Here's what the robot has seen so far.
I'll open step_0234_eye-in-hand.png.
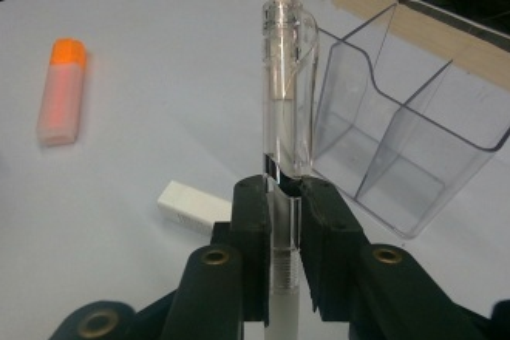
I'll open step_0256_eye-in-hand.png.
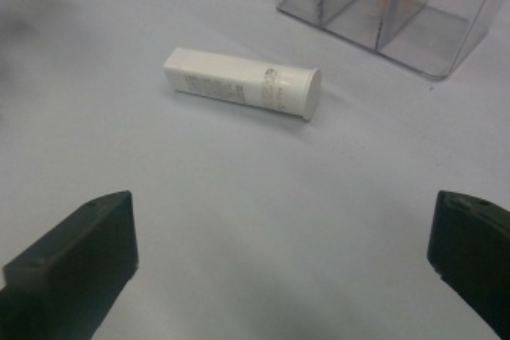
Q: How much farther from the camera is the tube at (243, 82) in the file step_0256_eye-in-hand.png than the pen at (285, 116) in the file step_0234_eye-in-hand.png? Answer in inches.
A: 3.6 inches
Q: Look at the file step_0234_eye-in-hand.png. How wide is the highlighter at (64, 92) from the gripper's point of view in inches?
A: 1.2 inches
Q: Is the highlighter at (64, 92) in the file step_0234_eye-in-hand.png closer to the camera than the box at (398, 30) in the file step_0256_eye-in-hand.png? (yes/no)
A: no
